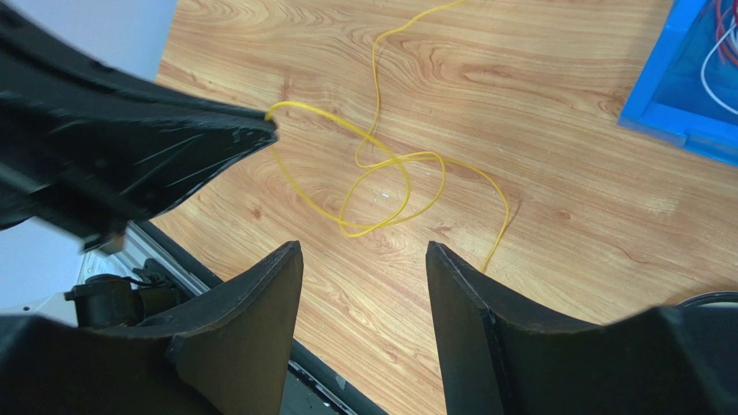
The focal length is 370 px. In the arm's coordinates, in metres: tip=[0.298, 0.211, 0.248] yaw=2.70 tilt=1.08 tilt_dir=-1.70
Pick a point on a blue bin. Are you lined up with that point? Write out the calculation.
Blue bin: at (672, 111)
Where the gripper would land if it went straight down: (488, 247)
Gap right in the image ≈ 0.134 m
Gap up in the image ≈ 0.088 m
Image right, in the arm's axes = (cos(yaw), sin(yaw)) = (cos(2.70), sin(2.70)) = (-0.904, 0.427)
Image up, in the arm's axes = (-sin(yaw), cos(yaw)) = (-0.427, -0.904)
Move = gap right × image right + gap up × image up = 0.134 × (-0.904, 0.427) + 0.088 × (-0.427, -0.904) = (-0.159, -0.022) m
Target = tip + move = (0.298, 0.211) + (-0.159, -0.022) = (0.139, 0.189) m
Length of the move = √((-0.159)² + (-0.022)²) = 0.161 m
Lined up (within 0.02 m)? 0.161 ≥ 0.02, so no
